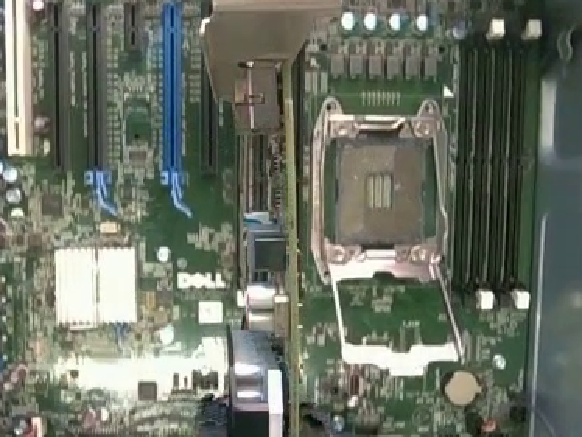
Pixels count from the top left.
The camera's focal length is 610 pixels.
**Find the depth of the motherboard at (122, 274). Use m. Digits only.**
0.331

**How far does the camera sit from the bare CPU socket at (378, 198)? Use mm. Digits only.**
352

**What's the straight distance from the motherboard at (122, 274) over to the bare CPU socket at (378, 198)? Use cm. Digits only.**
15.0

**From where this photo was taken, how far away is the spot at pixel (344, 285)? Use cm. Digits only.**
35.4

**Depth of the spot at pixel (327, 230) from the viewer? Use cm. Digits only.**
34.9

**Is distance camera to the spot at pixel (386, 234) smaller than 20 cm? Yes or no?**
No.

